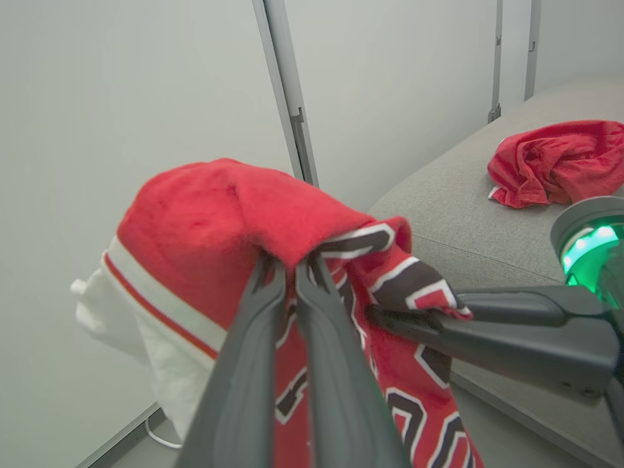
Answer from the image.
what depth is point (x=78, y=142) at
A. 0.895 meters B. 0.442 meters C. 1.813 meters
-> B
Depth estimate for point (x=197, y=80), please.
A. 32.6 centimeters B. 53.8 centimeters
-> B
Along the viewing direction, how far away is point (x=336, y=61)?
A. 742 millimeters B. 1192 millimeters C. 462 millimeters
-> A
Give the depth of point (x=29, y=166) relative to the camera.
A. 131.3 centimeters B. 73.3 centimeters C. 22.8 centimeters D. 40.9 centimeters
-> D
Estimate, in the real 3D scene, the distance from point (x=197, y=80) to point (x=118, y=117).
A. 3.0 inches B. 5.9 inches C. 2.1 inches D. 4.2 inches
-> B
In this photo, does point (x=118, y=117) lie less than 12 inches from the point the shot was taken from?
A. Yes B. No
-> B
